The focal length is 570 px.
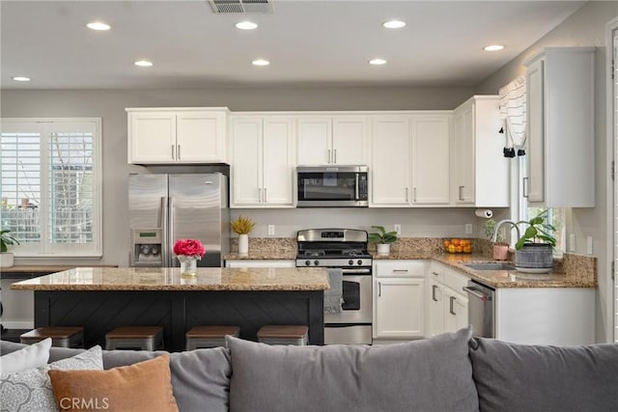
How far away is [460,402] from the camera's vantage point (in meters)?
1.98

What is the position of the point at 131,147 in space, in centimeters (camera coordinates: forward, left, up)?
(576, 180, 60)

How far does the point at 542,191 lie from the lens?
11.9 ft

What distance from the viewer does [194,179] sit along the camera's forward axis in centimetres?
555

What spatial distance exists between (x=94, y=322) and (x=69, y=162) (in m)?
3.03

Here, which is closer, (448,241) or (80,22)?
(80,22)

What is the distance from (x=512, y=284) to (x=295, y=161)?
9.46ft

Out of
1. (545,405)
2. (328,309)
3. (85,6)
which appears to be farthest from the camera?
(328,309)

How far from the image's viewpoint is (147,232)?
5.55m

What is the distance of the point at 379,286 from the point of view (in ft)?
18.4

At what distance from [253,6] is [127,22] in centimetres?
101

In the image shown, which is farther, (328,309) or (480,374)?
(328,309)

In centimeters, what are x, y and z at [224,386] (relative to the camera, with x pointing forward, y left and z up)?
(206, 31, -66)

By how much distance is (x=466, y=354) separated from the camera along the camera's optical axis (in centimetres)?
206

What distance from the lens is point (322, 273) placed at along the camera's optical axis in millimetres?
4066

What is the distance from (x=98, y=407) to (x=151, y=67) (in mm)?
4080

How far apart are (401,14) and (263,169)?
253 cm

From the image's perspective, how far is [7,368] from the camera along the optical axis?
1897 mm

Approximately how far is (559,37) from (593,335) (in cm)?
209

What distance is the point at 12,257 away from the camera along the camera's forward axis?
617 cm

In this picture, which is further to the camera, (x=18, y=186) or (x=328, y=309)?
(x=18, y=186)

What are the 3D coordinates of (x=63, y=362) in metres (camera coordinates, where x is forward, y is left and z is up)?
(1.94, 0.84, -0.54)

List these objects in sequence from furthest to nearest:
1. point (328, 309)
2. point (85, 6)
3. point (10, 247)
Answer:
point (10, 247)
point (328, 309)
point (85, 6)
